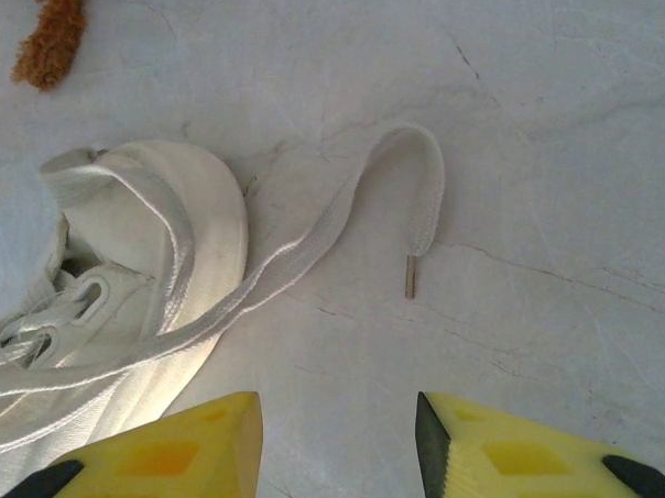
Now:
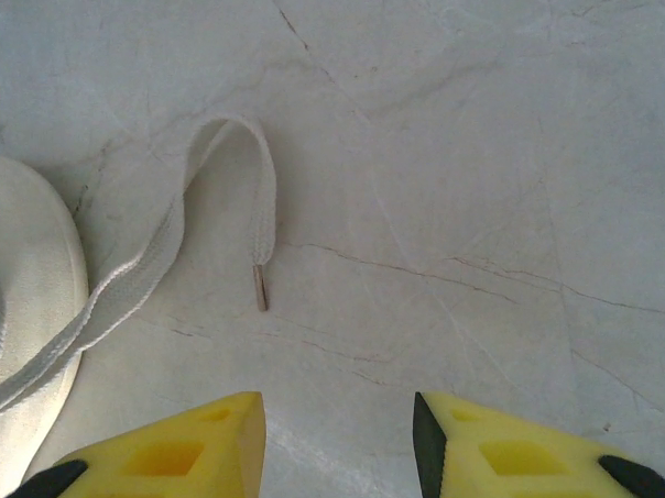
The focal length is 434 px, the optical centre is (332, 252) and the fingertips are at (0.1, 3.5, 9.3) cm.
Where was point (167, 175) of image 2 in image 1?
[333, 173]
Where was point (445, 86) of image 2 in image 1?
[608, 117]
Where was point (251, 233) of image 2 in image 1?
[412, 228]
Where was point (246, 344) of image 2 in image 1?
[387, 327]
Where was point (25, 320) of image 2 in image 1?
[202, 279]
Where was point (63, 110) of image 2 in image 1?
[244, 113]
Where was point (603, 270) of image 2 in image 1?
out of view
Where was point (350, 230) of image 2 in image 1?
[502, 235]
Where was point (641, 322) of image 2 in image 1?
out of view
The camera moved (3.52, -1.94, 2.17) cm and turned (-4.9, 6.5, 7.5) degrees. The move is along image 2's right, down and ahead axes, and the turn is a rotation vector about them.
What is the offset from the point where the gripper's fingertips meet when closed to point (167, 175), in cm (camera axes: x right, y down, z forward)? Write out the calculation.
Match in image 1: (333, 173)
Lens distortion: small
Corrected for the turn = (333, 173) rotated by (4.9, -6.5, -7.5) degrees = (270, 137)
Disparity in x = 270 - 167 = 103 px
Pixels from centre = 270 - 332 = -62 px
Depth = (focal length * move right - pixels from centre * move ahead) / disparity = (434 * 3.52 - (-62) * 2.17) / 103 = (1527.68 - (-134.54)) / 103 = 1662.22 / 103 = 16.1 cm
Right of the camera = (x - centre x) * depth / focal length = (167 - 332) * 16.1 / 434 = -6.1 cm
Down from the camera = (y - centre y) * depth / focal length = (175 - 252) * 16.1 / 434 = -2.9 cm
From the fingertips = (right, down, depth) - fingertips = (-6.1, -2.9, 16.1) - (0.1, 3.5, 9.3) = (-6.2, -6.4, 6.8) cm
Between the fingers? no
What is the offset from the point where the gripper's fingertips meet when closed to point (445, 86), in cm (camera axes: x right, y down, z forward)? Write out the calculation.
Match in image 1: (608, 117)
Lens distortion: small
Corrected for the turn = (608, 117) rotated by (4.9, -6.5, -7.5) degrees = (530, 54)
Disparity in x = 530 - 445 = 85 px
Pixels from centre = 530 - 332 = 198 px
Depth = (focal length * move right - pixels from centre * move ahead) / disparity = (434 * 3.52 - 198 * 2.17) / 85 = (1527.68 - 429.66) / 85 = 1098.02 / 85 = 12.9 cm
Right of the camera = (x - centre x) * depth / focal length = (445 - 332) * 12.9 / 434 = 3.4 cm
Down from the camera = (y - centre y) * depth / focal length = (86 - 252) * 12.9 / 434 = -4.9 cm
From the fingertips = (right, down, depth) - fingertips = (3.4, -4.9, 12.9) - (0.1, 3.5, 9.3) = (3.3, -8.4, 3.6) cm
Between the fingers? no
